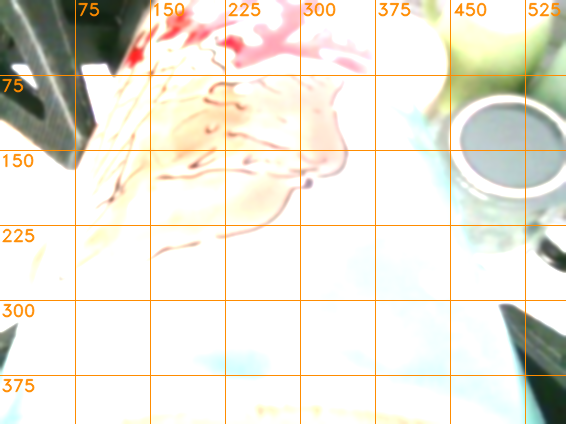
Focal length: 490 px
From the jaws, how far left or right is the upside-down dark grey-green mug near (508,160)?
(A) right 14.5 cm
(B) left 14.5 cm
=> (A)
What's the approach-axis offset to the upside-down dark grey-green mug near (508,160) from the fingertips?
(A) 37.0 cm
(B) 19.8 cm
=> (B)
